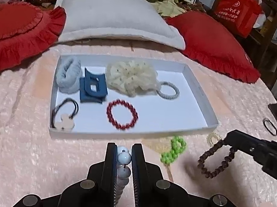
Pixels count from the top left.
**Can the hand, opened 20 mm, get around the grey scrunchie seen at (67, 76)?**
no

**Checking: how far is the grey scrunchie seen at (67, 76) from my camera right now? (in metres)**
0.347 m

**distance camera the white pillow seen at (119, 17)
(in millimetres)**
477 mm

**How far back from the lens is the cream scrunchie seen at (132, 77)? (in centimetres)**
38.1 cm

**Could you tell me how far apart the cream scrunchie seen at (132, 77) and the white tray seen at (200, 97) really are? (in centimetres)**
17.9 cm

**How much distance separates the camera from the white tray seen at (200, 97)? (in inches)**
16.7 in

